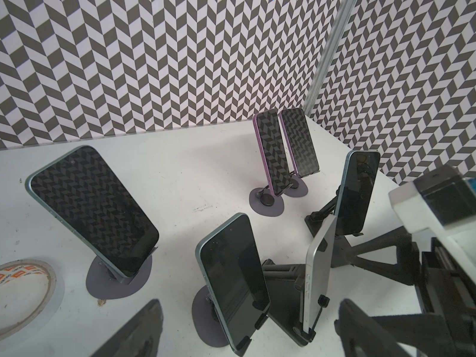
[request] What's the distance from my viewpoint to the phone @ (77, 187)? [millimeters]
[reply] Around 203 mm.
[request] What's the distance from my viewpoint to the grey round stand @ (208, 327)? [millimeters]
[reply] Around 272 mm.
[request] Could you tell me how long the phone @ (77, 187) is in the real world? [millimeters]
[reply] It's 148 mm long.
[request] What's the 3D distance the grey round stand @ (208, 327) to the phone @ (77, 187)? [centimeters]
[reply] Just about 22.4 cm.
